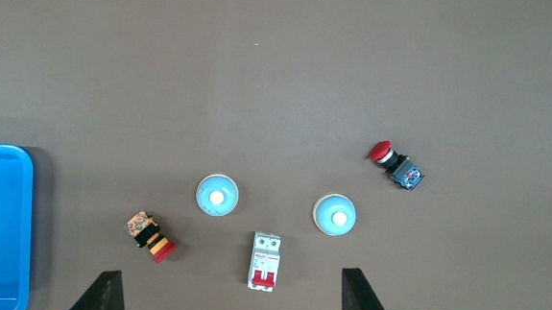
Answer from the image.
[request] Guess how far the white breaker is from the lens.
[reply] 0.531 m
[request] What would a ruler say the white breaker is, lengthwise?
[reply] 0.078 m
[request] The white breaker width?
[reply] 0.037 m
